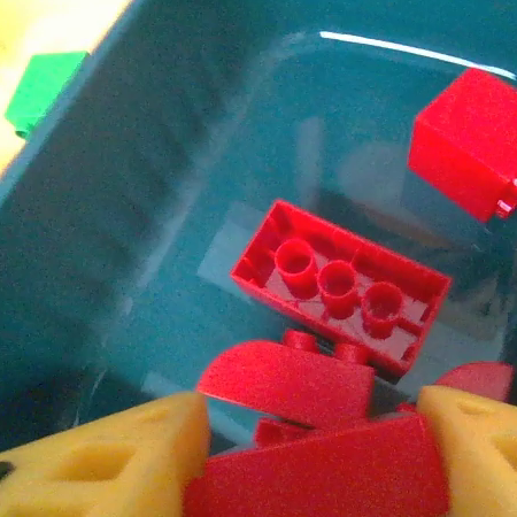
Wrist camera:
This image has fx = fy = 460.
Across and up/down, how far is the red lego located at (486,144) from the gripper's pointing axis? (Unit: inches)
Right: 2.3 in / up: 1.4 in
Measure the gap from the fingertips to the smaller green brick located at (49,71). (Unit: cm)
Around 20.4 cm
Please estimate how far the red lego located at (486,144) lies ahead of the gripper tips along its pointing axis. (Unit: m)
Around 0.082 m
